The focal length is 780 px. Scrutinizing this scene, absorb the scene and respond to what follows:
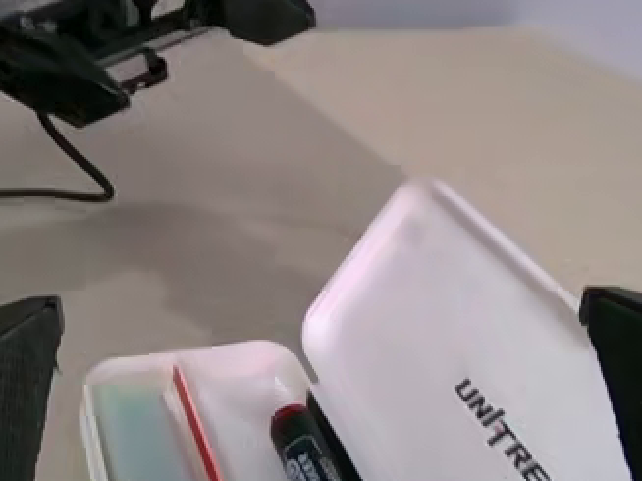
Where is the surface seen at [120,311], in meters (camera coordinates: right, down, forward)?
(-0.095, 0.033, 0.359)

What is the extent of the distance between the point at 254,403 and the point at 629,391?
233 mm

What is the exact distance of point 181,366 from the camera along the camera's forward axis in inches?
11.94

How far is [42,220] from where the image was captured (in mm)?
412

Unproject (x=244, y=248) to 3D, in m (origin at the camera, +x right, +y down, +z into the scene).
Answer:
(-0.042, 0.004, 0.415)

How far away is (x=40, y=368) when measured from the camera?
9.1 cm

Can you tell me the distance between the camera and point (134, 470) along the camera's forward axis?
0.26 meters

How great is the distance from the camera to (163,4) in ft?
1.05

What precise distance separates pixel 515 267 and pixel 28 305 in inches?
7.51

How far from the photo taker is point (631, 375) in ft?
0.30

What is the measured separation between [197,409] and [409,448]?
8.6 cm

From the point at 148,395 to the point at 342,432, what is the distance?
76mm

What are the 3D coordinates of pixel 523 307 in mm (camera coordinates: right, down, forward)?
(64, 21, 252)

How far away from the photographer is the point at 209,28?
317mm

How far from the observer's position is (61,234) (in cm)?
40.4

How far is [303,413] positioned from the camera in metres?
0.28

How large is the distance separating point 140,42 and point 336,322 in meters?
0.14
